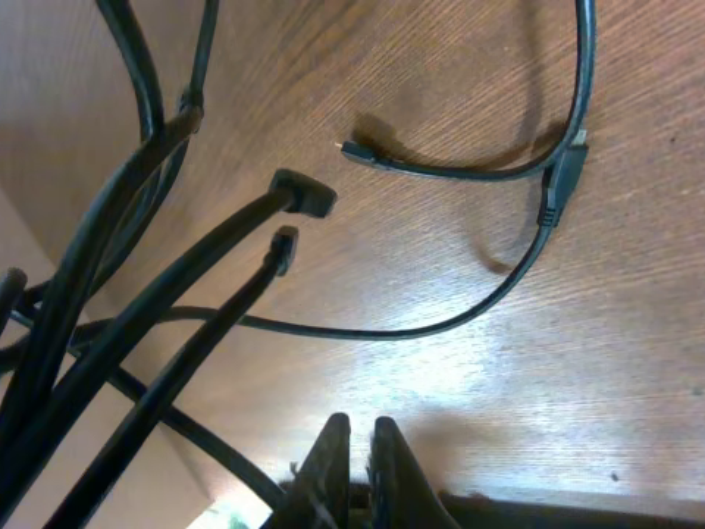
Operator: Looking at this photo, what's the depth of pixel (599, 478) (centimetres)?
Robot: 27 centimetres
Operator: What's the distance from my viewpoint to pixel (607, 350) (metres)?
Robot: 0.24 metres
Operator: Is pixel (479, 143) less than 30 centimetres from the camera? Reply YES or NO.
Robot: YES
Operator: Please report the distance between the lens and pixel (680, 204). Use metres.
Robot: 0.19 metres
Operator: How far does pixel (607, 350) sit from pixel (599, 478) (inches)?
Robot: 4 inches
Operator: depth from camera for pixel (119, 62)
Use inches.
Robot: 16 inches
